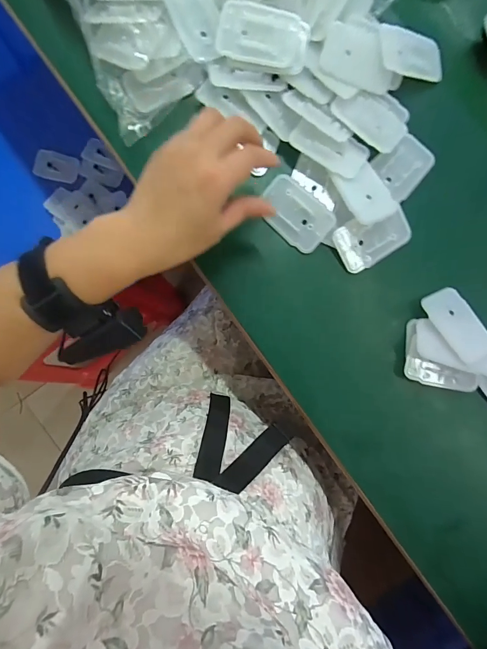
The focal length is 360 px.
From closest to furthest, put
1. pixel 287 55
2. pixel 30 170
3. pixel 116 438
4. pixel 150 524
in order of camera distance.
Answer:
1. pixel 150 524
2. pixel 287 55
3. pixel 116 438
4. pixel 30 170

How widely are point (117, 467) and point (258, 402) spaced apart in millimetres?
188

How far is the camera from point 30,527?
0.14 meters

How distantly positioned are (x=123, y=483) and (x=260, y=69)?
35.1 cm

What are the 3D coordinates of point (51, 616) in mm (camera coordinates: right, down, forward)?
(-72, 110, 128)

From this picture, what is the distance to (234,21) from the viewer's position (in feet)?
1.02

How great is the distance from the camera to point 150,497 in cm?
20.7

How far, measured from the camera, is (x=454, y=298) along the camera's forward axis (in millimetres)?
337

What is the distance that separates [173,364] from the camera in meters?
0.45

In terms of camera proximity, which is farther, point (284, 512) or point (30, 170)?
point (30, 170)

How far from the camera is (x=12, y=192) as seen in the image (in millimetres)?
569

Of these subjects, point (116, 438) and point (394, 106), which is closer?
point (394, 106)

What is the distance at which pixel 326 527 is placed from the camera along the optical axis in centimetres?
37.5

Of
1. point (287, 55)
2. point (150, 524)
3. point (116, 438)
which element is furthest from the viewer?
point (116, 438)

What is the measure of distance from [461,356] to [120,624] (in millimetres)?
314

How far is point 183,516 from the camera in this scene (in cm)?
21.5

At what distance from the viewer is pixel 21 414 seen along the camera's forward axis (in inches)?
38.11

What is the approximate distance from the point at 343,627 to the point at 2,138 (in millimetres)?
730

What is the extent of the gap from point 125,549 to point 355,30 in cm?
42.8

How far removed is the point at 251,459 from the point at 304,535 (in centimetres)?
8.8

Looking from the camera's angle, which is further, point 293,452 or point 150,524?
point 293,452

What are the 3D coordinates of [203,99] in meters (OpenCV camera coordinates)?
(-0.037, -0.202, 0.329)

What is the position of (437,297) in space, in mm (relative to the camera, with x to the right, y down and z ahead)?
(180, -24, 335)
